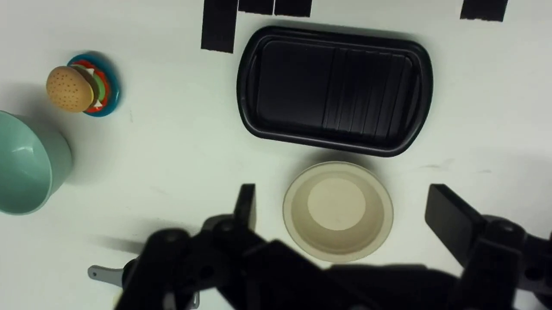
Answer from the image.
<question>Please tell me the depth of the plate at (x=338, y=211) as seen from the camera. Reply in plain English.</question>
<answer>It's 0.491 m away.</answer>
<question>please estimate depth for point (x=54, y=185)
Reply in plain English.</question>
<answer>Estimated at 0.499 m.</answer>
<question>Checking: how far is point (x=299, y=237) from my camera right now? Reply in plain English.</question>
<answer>Point (x=299, y=237) sits about 0.481 m away.</answer>
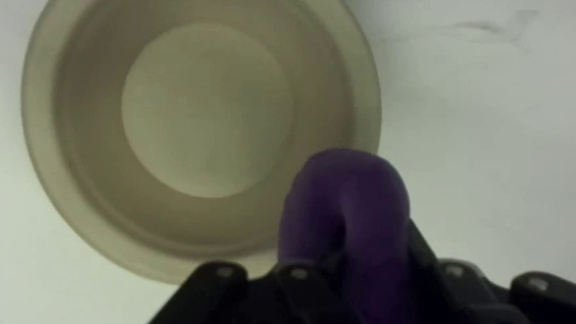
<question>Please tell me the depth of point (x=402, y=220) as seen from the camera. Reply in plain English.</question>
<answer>It's 0.144 m away.</answer>
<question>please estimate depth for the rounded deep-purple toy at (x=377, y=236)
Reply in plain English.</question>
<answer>Estimated at 0.138 m.</answer>
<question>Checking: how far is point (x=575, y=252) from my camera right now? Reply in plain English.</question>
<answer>Point (x=575, y=252) sits about 0.295 m away.</answer>
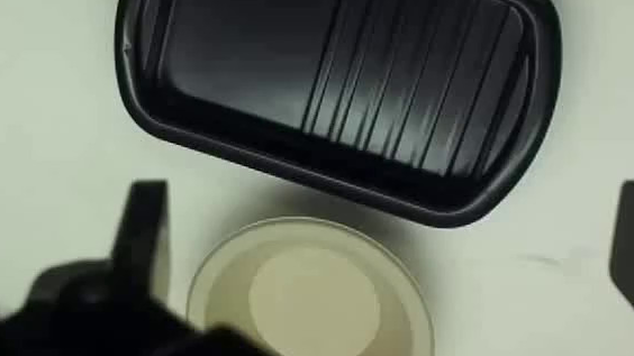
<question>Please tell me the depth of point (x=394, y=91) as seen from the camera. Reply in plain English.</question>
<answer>It's 0.502 m away.</answer>
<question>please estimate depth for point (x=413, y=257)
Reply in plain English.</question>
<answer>Estimated at 0.545 m.</answer>
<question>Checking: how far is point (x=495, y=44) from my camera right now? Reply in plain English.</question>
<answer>Point (x=495, y=44) sits about 0.483 m away.</answer>
